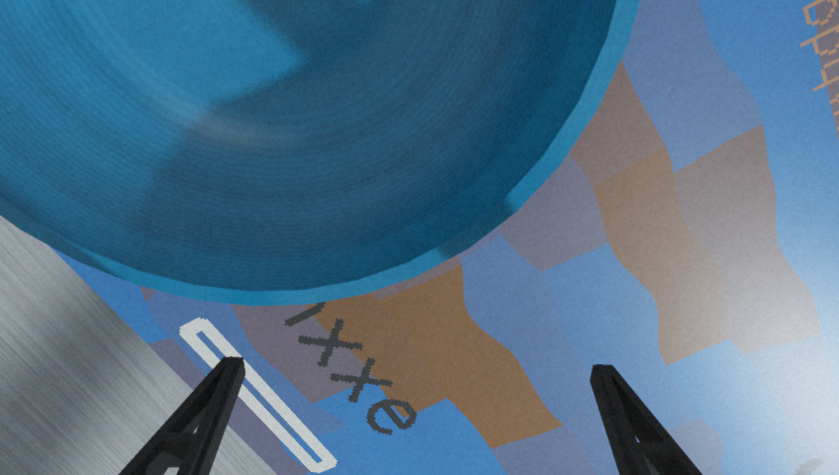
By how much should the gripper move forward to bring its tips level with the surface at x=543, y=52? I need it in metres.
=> 0.007 m
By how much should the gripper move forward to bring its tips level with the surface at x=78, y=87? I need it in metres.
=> 0.017 m
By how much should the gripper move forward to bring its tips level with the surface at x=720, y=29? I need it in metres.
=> 0.025 m
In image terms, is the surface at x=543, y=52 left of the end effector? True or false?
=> false
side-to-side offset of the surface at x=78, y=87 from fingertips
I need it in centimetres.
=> 5.8 cm to the left
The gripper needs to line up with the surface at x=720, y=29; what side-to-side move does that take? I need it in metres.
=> 0.052 m to the right
